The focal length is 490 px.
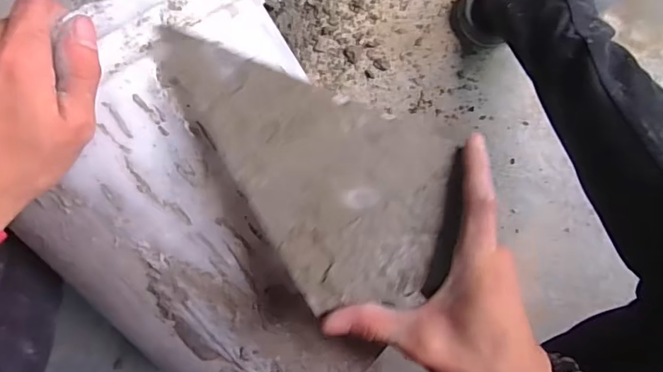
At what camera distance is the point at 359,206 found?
292 mm

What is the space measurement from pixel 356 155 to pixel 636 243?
0.911 ft

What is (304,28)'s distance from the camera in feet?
2.05

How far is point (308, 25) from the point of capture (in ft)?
2.05

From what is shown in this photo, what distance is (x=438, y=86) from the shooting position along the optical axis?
0.64 meters

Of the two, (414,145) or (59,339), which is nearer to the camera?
(414,145)

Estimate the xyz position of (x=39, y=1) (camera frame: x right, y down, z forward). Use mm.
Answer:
(-153, -97, 259)

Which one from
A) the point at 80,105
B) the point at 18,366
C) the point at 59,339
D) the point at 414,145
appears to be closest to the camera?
the point at 80,105

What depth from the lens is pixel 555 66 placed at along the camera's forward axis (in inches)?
19.89

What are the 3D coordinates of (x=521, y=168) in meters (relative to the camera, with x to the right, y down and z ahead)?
(0.246, -0.022, 0.640)

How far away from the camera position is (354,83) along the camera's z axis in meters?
0.63

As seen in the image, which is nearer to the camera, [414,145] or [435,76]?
[414,145]

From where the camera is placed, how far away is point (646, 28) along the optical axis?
2.175 ft

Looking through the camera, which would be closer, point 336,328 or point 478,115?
point 336,328

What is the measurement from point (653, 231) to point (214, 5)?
1.237 ft

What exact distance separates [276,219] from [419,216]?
0.09 m

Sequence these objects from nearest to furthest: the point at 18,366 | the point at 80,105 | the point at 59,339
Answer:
the point at 80,105 → the point at 18,366 → the point at 59,339

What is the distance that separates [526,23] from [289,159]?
0.39 meters

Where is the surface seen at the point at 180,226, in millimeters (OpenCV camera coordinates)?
(-98, 26, 320)

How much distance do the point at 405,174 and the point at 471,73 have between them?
39.4 cm

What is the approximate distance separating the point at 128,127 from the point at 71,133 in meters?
0.04

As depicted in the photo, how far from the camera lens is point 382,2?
632 mm

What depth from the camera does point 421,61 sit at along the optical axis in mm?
635
